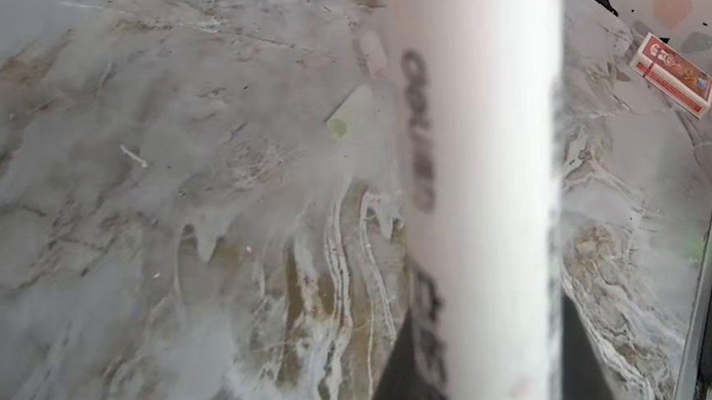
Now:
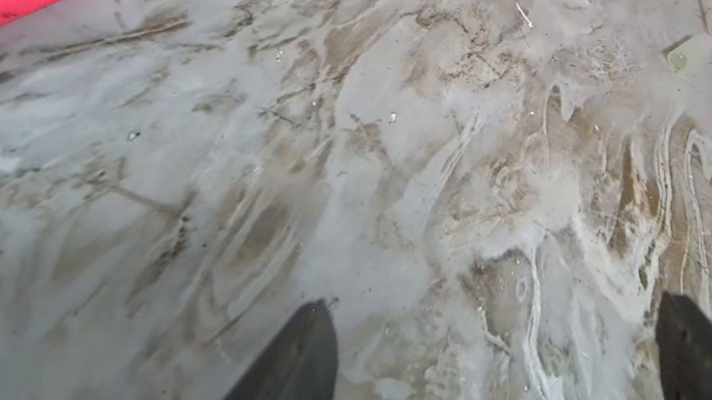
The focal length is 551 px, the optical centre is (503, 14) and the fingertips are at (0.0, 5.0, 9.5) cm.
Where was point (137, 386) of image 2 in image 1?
out of view
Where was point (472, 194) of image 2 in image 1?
out of view
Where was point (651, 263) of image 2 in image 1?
[332, 370]
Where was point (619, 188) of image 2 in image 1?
[284, 305]
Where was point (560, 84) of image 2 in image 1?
[194, 219]
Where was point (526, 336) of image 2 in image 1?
out of view
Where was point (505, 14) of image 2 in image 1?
[104, 166]
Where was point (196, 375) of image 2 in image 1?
out of view
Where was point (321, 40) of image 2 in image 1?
out of view
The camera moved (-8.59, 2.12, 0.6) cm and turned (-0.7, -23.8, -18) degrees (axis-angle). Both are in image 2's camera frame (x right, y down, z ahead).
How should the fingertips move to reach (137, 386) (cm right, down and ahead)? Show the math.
In image 1: out of view, so can't triangulate
Estimated depth ≈ 17.0 cm
Right of the camera ≈ -11.3 cm
Down from the camera ≈ 10.8 cm
Offset = (right, down, depth) − fingertips = (-11.3, 10.8, 17.0) − (0.0, 5.0, 9.5) = (-11.3, 5.8, 7.5) cm
Between the fingers? no
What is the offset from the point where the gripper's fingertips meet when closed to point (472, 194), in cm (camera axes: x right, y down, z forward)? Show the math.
In image 1: out of view, so can't triangulate
Estimated depth ≈ 25.3 cm
Right of the camera ≈ -1.4 cm
Down from the camera ≈ 7.7 cm
Offset = (right, down, depth) − fingertips = (-1.4, 7.7, 25.3) − (0.0, 5.0, 9.5) = (-1.4, 2.7, 15.8) cm
Between the fingers? no
